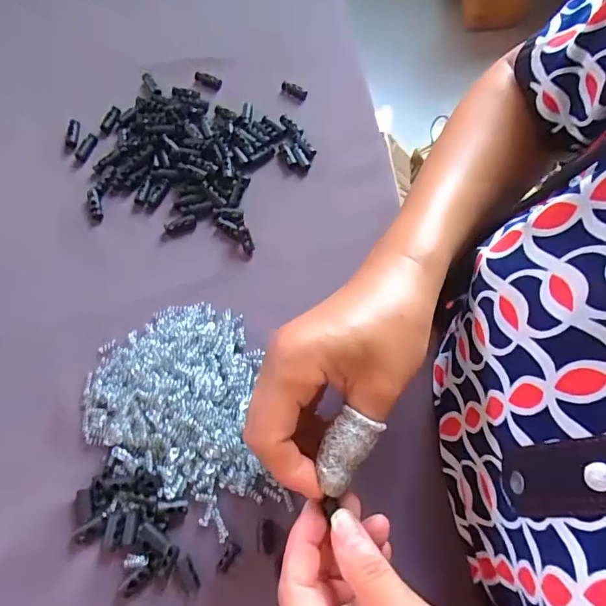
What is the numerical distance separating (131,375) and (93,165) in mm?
190

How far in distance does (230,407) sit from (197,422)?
0.023 m

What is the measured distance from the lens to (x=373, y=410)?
8.75 inches

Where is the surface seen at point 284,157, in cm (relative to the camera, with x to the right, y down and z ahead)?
(-1.6, -12.4, 39.5)

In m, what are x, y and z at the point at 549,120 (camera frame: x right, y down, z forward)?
(0.153, -0.114, 0.287)

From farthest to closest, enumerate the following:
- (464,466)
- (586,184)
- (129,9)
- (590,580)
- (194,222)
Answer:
1. (129,9)
2. (194,222)
3. (464,466)
4. (586,184)
5. (590,580)

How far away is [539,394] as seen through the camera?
206 millimetres

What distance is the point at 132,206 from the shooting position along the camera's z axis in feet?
1.217

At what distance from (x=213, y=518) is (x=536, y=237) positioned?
238mm

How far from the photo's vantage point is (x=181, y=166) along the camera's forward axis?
372 mm

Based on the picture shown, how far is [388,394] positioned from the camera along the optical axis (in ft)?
0.733

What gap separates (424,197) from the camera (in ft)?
0.946

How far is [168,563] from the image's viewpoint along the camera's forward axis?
26.7 cm

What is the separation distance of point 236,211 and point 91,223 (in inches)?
4.47

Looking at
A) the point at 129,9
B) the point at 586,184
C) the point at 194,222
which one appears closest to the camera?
the point at 586,184

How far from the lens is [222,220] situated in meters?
0.362

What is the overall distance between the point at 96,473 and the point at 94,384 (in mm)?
56

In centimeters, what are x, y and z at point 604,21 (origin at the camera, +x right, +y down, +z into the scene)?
(15.8, -14.7, 24.2)

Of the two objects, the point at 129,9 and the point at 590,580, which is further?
the point at 129,9

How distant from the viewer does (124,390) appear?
11.73 inches

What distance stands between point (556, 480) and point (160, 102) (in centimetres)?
40.3

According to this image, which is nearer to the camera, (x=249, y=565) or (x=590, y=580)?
(x=590, y=580)
